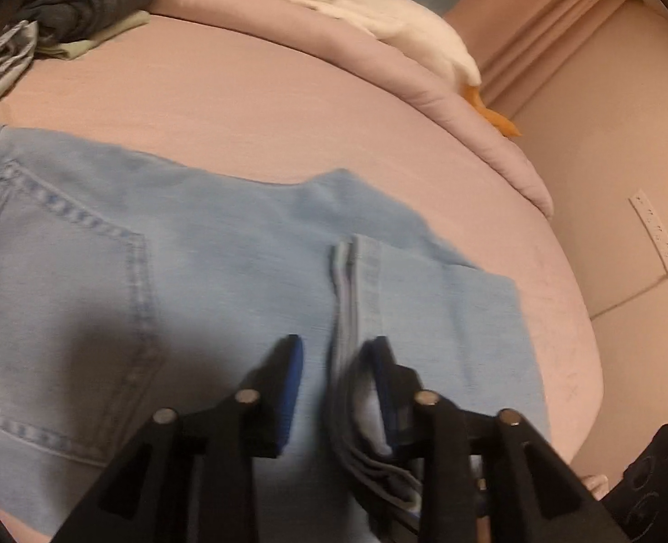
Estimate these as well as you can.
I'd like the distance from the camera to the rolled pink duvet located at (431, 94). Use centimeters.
Depth: 45 centimeters.
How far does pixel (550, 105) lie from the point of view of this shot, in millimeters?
Estimated at 992 millimeters.
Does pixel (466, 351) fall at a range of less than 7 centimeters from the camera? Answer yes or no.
No.
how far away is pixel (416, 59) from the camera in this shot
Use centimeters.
Roughly 52 centimeters.
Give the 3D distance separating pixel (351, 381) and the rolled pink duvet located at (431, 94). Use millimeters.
Around 551 millimeters.
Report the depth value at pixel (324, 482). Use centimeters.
Its depth is about 9 centimeters.
